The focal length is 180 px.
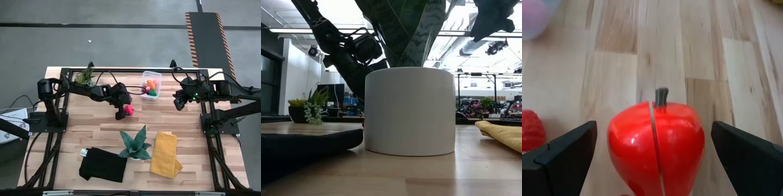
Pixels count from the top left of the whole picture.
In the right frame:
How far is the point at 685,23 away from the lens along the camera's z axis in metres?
0.183

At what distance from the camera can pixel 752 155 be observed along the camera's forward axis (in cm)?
7.6

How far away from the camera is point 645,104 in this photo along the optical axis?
0.104 meters

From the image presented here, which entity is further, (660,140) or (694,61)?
(694,61)

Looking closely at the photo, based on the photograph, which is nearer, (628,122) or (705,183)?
(628,122)

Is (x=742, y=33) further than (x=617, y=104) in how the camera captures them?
Yes

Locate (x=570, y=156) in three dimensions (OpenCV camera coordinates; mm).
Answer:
(-34, 25, 71)

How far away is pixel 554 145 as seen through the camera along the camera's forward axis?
2.70 inches

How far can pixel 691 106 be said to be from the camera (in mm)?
152

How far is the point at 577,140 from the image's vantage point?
0.077m

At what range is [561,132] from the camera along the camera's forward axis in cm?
12.2

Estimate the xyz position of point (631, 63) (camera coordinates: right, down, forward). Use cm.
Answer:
(-1.8, -3.0, 15.3)

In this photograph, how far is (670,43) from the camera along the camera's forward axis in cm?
17.0

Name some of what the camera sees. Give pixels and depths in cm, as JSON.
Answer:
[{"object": "shiny red toy apple", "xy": [656, 143], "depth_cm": 8.5}]

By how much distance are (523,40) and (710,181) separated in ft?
0.613

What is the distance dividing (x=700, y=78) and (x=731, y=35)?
69mm

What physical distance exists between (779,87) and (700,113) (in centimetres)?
9.3

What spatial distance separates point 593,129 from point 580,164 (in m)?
0.022
